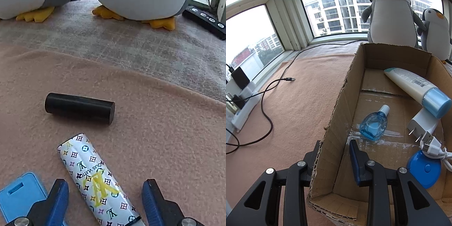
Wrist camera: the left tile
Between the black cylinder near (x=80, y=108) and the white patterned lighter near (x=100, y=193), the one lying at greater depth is the black cylinder.
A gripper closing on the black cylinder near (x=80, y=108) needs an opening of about 0.7 in.
